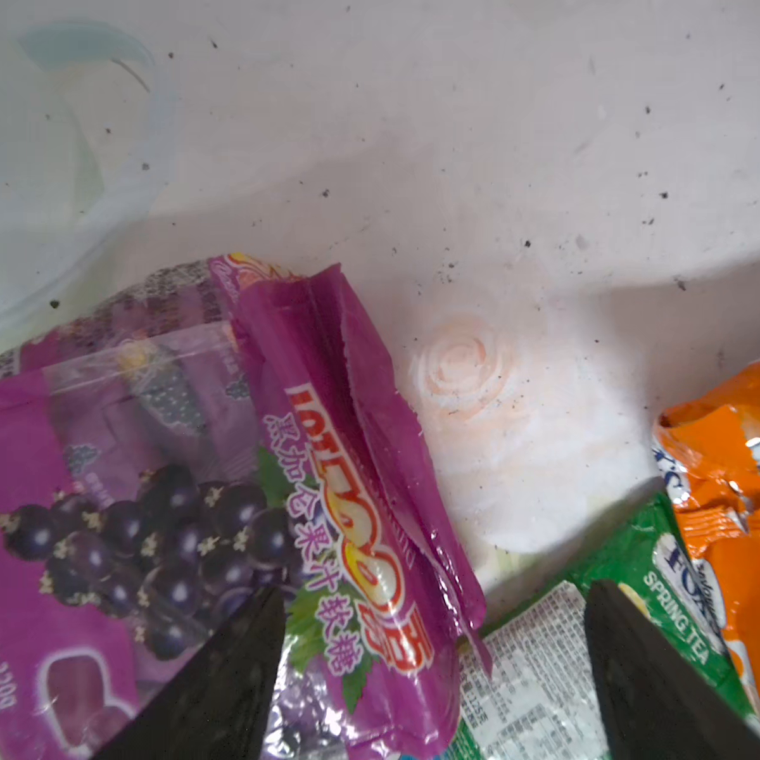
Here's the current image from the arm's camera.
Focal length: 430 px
What move in the plane normal to the approach direction makes the tool tip face the green-white packet at column 542, row 672 head-on?
3.9 cm to the right; 7.5 cm down.
I want to know the distance between the gripper fingertips and the purple grape packet at column 141, row 513.
Approx. 8.8 cm.
